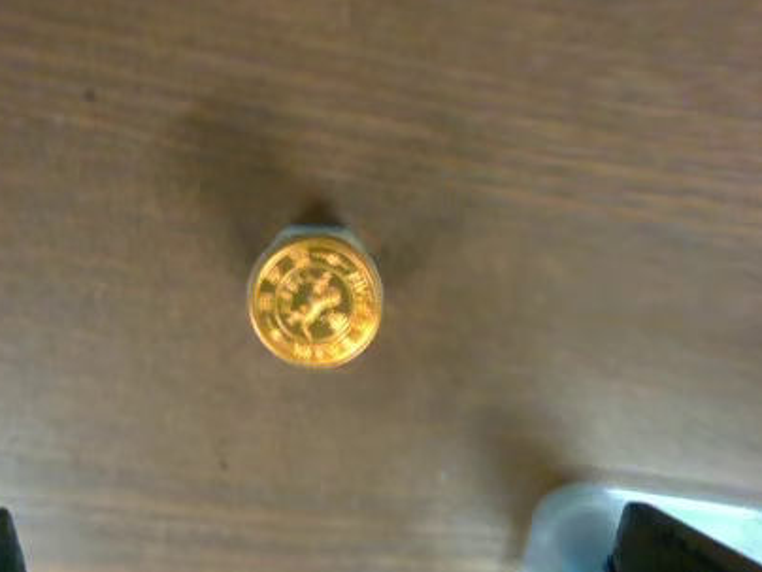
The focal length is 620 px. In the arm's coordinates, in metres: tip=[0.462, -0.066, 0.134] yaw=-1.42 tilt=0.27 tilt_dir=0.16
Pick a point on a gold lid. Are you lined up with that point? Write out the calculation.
Gold lid: pixel (314, 286)
Spot straight below the gripper: (320, 376)
Offset right in the image ≈ -0.003 m
Offset up in the image ≈ 0.028 m
Image right, in the arm's axes = (cos(yaw), sin(yaw)) = (cos(-1.42), sin(-1.42)) = (0.150, -0.989)
Image up, in the arm's axes = (-sin(yaw), cos(yaw)) = (0.989, 0.150)
Move = offset right × image right + offset up × image up = -0.003 × (0.150, -0.989) + 0.028 × (0.989, 0.150) = (0.027, 0.007) m
Goal = tip + move = (0.462, -0.066) + (0.027, 0.007) = (0.489, -0.059) m
Distance to move = √(0.027² + 0.007²) = 0.028 m
Lined up (within 0.02 m)? 0.028 ≥ 0.02, so no
